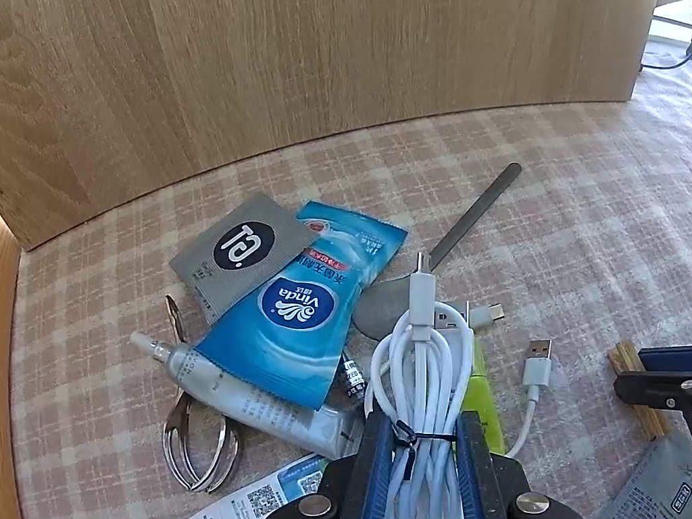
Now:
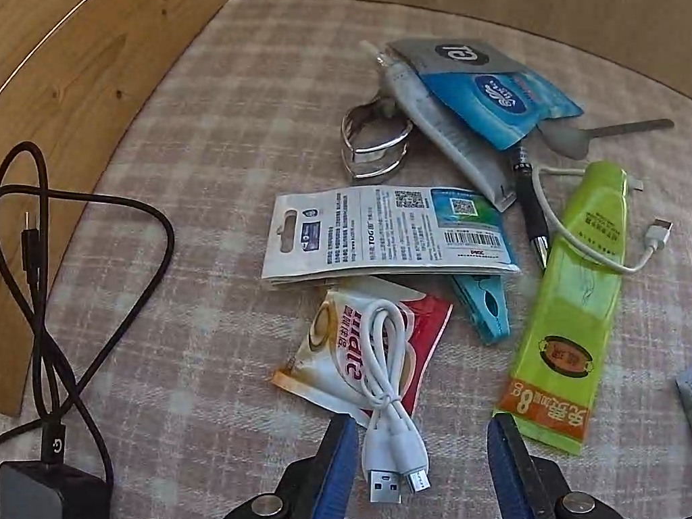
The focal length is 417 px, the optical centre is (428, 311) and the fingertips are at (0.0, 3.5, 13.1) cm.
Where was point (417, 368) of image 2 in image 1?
out of view
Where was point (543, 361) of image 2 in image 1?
out of view
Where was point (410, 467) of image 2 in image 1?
out of view
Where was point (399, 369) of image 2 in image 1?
out of view
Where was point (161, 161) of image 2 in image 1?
[59, 513]
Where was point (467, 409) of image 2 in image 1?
out of view
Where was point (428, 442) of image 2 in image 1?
out of view
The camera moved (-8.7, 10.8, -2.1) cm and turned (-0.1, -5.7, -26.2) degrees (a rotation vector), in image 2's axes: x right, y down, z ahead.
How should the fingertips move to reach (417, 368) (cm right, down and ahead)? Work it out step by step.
Match in image 1: out of view, so can't triangulate
Depth ≈ 18.5 cm
Right of the camera = (x - centre x) · depth / focal length = (417 - 428) · 18.5 / 417 = -0.5 cm
Down from the camera = (y - centre y) · depth / focal length = (368 - 311) · 18.5 / 417 = 2.5 cm
Offset = (right, down, depth) - fingertips = (-0.5, 2.5, 18.5) - (0.0, 3.5, 13.1) = (-0.5, -1.0, 5.4) cm
Between the fingers? no
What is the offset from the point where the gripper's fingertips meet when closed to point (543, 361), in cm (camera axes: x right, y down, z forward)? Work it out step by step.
Match in image 1: out of view, so can't triangulate
Depth ≈ 19.7 cm
Right of the camera ≈ 5.6 cm
Down from the camera ≈ 2.5 cm
Offset = (right, down, depth) - fingertips = (5.6, 2.5, 19.7) - (0.0, 3.5, 13.1) = (5.6, -1.0, 6.6) cm
Between the fingers? no
